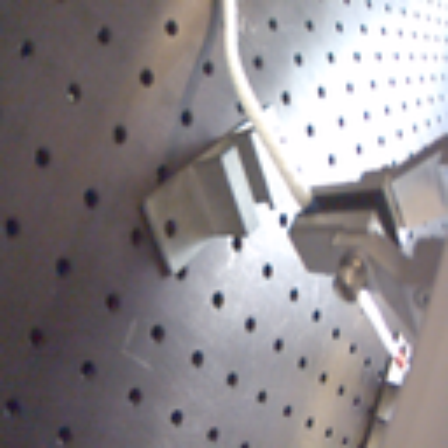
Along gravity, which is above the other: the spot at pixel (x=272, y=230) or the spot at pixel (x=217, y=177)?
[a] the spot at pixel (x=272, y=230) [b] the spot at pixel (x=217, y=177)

b

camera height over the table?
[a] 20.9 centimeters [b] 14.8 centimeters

b

